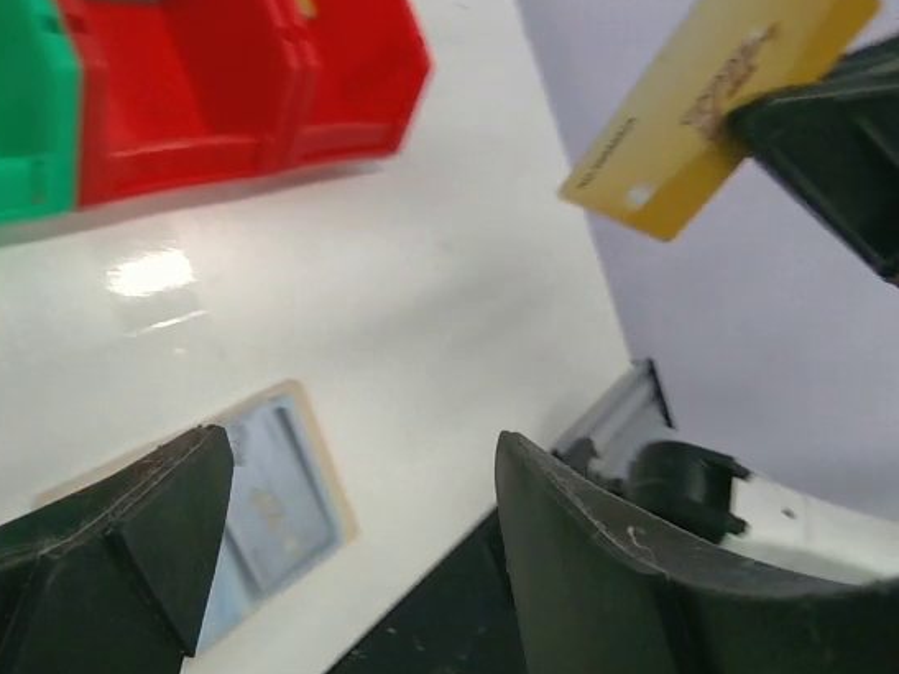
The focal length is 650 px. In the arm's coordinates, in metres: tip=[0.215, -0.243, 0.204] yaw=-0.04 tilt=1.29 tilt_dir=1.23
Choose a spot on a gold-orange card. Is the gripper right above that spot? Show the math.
Gold-orange card: pixel (769, 28)
Where the gripper would land: (59, 485)
Offset right in the picture ≈ 0.076 m
Offset up in the picture ≈ 0.113 m
Picture right, in the arm's axes = (cos(yaw), sin(yaw)) = (cos(-0.04), sin(-0.04)) = (0.999, -0.040)
Picture up, in the arm's axes = (-sin(yaw), cos(yaw)) = (0.040, 0.999)
Move = offset right × picture right + offset up × picture up = 0.076 × (0.999, -0.040) + 0.113 × (0.040, 0.999) = (0.080, 0.110) m
New position = tip + move = (0.215, -0.243) + (0.080, 0.110) = (0.295, -0.133) m
Length of the move = √(0.080² + 0.110²) = 0.136 m
Lined up (within 0.02 m)? 0.136 ≥ 0.02, so no
